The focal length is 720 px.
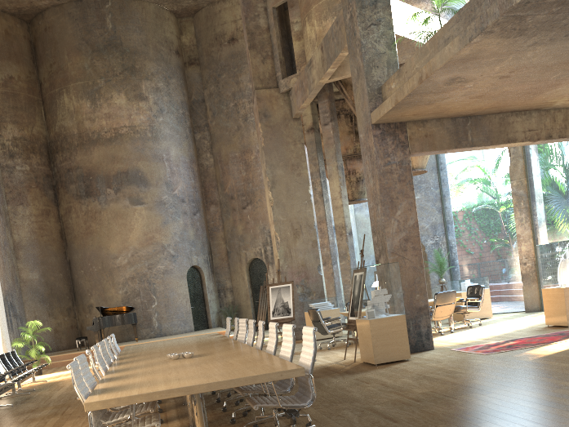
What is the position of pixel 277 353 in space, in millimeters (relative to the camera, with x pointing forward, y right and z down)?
(15524, -172, 3039)

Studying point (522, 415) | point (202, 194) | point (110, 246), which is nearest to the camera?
point (522, 415)

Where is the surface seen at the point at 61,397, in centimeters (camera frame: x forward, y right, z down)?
(1265, -398, 325)

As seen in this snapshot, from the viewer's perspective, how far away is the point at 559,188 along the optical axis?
34539mm

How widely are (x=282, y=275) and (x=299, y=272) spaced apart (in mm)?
460

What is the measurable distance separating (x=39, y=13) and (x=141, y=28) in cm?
341

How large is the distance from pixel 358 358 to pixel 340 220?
6.55 metres

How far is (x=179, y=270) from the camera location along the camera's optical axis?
2487 centimetres

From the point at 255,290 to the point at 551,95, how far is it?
15.9 metres

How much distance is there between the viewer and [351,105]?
17.4 meters

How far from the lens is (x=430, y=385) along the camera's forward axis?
8.19 metres

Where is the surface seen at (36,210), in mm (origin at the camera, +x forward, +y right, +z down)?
(24800, -8264, -50)

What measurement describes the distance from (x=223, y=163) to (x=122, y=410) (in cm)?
2007

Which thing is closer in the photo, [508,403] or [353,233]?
[508,403]

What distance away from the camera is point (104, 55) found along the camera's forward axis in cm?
2508

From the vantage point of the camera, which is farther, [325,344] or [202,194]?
[202,194]

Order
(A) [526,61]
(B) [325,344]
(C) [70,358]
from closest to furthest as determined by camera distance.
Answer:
1. (A) [526,61]
2. (B) [325,344]
3. (C) [70,358]

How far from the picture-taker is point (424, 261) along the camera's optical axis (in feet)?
62.4

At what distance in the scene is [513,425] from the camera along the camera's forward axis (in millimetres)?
5589

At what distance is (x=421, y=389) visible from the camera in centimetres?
805

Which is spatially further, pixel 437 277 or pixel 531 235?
pixel 437 277

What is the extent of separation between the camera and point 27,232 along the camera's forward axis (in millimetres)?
24363

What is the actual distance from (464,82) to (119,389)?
6786mm
